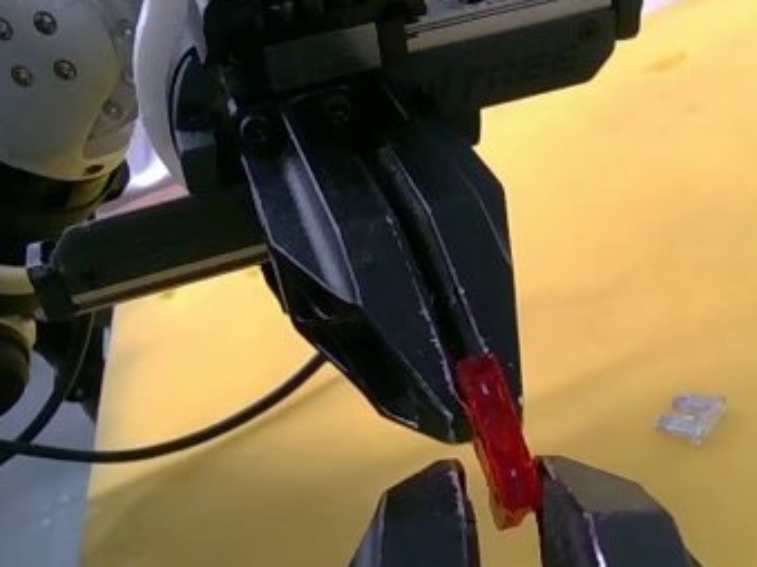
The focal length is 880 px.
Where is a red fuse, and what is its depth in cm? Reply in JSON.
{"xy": [494, 438], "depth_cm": 9.7}
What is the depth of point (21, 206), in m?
0.259
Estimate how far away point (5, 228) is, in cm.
26.4
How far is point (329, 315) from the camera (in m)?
0.128
